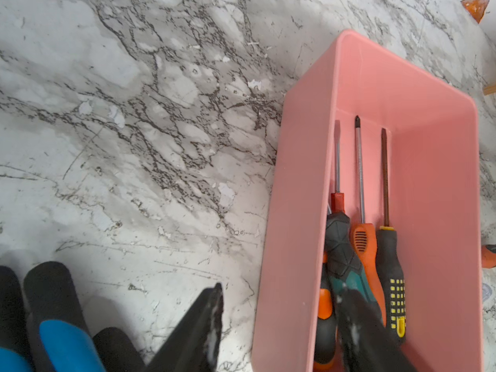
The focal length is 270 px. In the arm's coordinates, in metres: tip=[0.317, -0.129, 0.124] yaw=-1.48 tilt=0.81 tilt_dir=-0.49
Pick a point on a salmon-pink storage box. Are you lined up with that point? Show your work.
Salmon-pink storage box: at (360, 81)
Spot straight below the gripper: (203, 252)
Offset right in the image ≈ 0.108 m
Offset up in the image ≈ 0.123 m
Image right, in the arm's axes = (cos(yaw), sin(yaw)) = (cos(-1.48), sin(-1.48)) = (0.091, -0.996)
Image up, in the arm's axes = (-sin(yaw), cos(yaw)) = (0.996, 0.091)
Move = offset right × image right + offset up × image up = 0.108 × (0.091, -0.996) + 0.123 × (0.996, 0.091) = (0.132, -0.096) m
New position = tip + move = (0.317, -0.129) + (0.132, -0.096) = (0.449, -0.225) m
Length of the move = √(0.132² + (-0.096)²) = 0.163 m
Lined up (within 0.02 m)? 0.163 ≥ 0.02, so no
